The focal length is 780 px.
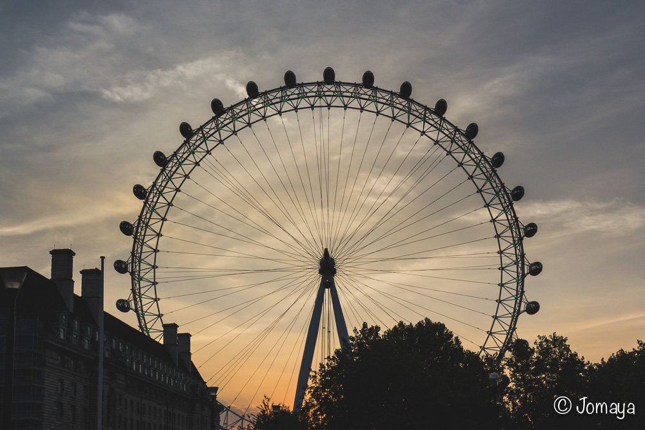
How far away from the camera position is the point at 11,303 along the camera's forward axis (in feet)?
72.7

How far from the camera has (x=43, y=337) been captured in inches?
2312

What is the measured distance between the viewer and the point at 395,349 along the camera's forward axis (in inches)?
2749

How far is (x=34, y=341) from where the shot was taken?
5806 cm

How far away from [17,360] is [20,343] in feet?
4.06

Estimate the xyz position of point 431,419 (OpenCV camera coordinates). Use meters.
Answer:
(9.57, 18.00, 68.94)

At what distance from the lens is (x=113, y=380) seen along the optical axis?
73562 millimetres

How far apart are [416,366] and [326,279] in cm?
1336

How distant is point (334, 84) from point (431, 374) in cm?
2721

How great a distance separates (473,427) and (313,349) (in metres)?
18.6

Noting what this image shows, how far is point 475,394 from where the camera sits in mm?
70375

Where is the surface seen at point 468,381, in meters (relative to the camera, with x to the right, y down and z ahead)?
(13.37, 15.28, 71.62)

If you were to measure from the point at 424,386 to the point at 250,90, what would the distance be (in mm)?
29980

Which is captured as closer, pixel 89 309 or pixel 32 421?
pixel 32 421

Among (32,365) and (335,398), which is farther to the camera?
(335,398)

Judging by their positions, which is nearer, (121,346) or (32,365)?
(32,365)

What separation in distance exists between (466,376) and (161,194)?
32.7m

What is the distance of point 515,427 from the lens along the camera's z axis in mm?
78125

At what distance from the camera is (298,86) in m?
69.4

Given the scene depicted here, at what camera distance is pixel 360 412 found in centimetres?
6700

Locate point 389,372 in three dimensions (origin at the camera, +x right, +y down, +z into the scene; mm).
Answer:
(5833, 13619, 67750)
